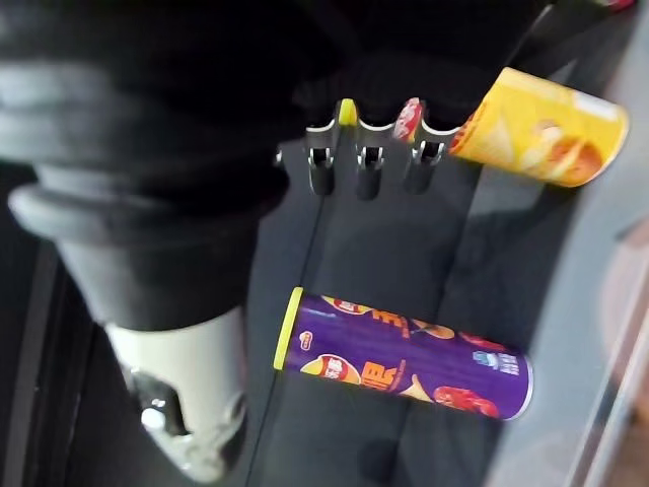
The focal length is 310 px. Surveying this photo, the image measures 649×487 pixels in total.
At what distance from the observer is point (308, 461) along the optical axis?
43.1cm

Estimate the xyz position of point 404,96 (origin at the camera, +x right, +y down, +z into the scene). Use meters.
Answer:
(0.021, -0.038, 0.073)

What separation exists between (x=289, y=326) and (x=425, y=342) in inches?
3.87

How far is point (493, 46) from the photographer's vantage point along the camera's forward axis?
0.063 m

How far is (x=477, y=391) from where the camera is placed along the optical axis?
219mm

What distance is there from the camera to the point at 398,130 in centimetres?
23.2

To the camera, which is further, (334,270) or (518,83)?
(334,270)

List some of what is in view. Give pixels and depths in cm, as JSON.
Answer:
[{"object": "yellow-orange can", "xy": [537, 126], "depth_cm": 20.1}, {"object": "purple can", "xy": [401, 355], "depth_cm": 21.3}]

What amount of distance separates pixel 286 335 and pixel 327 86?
17.0 centimetres

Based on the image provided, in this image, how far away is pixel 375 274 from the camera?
16.61 inches

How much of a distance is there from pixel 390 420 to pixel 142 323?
1.487 ft

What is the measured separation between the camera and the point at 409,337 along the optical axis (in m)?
0.219

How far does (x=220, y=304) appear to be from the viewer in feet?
0.218

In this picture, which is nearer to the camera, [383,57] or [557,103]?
[383,57]

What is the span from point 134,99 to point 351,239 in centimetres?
38.4

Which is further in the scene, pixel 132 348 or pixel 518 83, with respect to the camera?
pixel 518 83

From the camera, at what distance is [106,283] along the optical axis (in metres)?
0.056

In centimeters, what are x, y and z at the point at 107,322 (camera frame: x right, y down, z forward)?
(-4.3, 1.4, 6.3)
